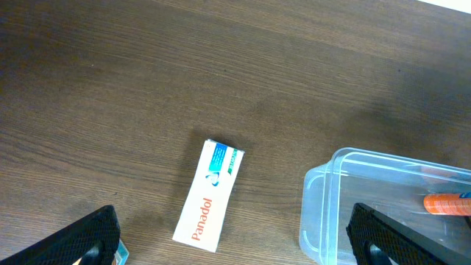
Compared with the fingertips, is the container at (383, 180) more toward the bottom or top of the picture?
Top
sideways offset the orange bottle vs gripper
Right 27.8 centimetres
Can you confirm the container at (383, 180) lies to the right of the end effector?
Yes
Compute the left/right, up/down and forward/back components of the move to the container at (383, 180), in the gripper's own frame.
Right 21.6 centimetres; down 14.3 centimetres; forward 21.1 centimetres
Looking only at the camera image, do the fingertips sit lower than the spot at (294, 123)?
Yes
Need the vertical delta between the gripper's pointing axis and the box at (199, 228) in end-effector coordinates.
Down 14.5 centimetres
